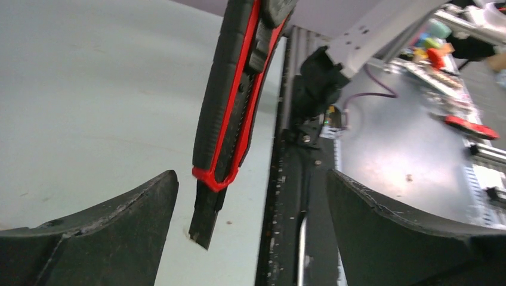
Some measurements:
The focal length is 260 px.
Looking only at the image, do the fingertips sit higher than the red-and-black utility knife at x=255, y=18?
no
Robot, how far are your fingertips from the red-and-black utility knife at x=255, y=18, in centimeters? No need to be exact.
8
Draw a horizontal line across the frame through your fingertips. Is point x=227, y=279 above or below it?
below
